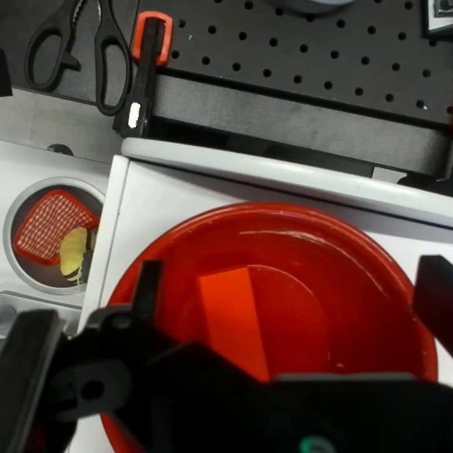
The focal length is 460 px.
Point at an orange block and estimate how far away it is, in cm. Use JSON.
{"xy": [227, 293], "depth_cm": 24.8}
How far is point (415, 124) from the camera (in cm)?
39.3
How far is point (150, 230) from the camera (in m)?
0.268
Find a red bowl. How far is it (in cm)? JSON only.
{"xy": [342, 328], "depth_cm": 25.1}
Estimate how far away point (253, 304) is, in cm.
24.9
